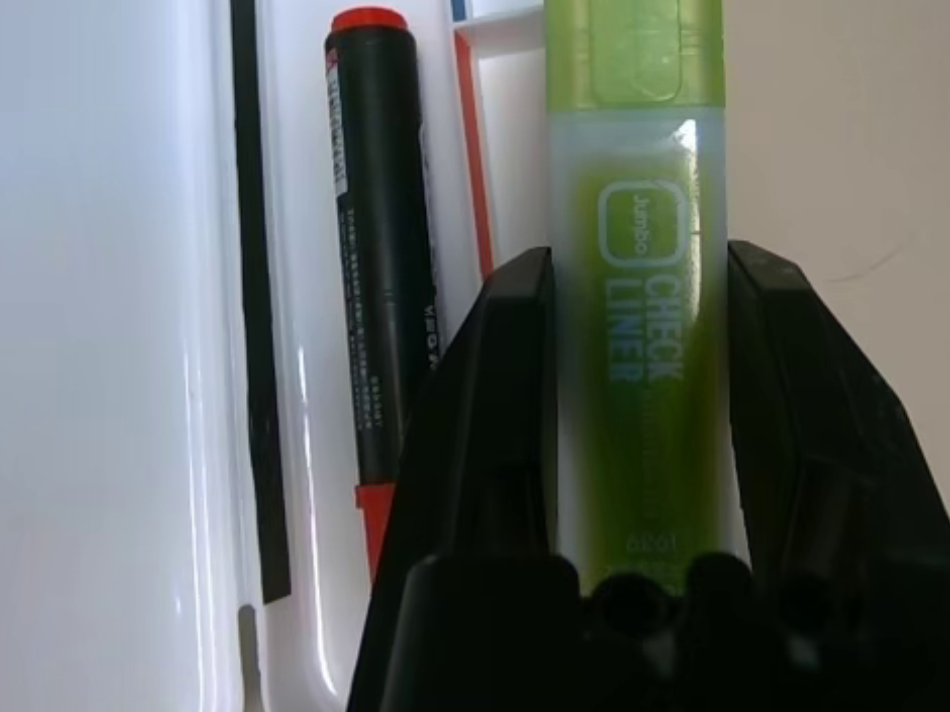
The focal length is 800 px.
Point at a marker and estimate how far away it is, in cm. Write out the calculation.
Position in the image: (372, 90)
Opposite edges: (344, 292), (432, 286)
Span in the image = sqrt((432 - 344)^2 + (292 - 286)^2) = 88 px
Actual span: about 1.7 cm
Depth = focal length * actual span / span in the image = 800 * 1.7 / 88 = 15.5 cm
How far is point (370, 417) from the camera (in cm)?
14.9
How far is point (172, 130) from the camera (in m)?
0.156
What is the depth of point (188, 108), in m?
0.160
